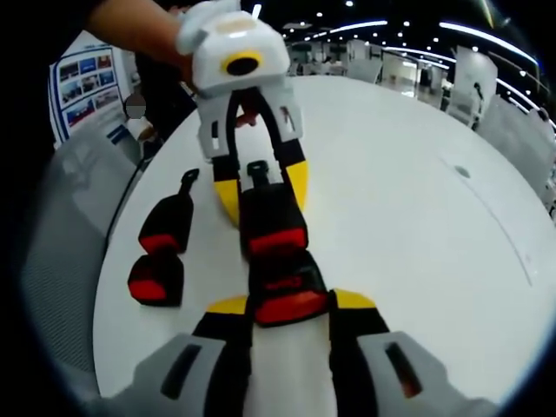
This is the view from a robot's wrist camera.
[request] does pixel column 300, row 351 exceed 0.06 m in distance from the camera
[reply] yes
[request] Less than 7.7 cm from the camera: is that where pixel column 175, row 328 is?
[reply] no
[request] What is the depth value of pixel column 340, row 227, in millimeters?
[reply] 167 mm
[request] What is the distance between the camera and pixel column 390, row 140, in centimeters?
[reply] 29.1 cm
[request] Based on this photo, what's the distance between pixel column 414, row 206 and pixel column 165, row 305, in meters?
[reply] 0.270 m
